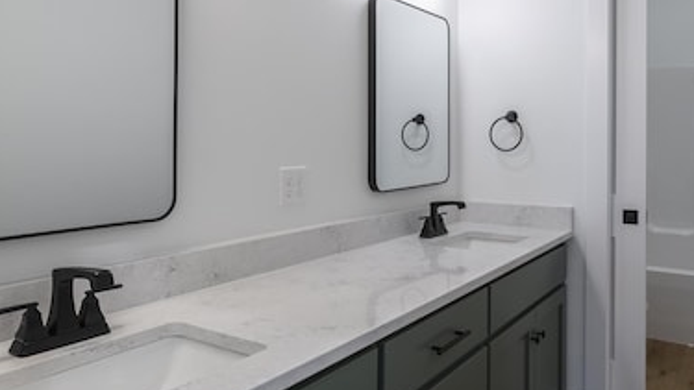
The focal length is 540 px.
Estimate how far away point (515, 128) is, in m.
2.449
